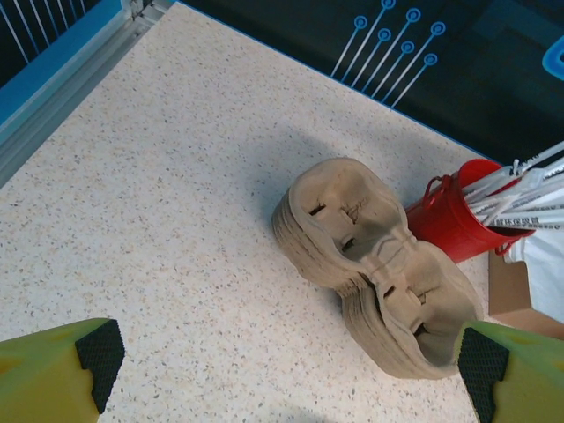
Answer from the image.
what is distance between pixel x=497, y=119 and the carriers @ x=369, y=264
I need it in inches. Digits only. 15.1
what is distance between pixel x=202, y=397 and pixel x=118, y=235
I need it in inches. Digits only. 6.7
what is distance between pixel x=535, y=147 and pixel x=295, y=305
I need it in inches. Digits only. 18.5
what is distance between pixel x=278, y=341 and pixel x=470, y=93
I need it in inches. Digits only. 17.4
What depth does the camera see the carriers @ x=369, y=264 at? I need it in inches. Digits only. 11.8
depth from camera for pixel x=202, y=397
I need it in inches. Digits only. 11.8
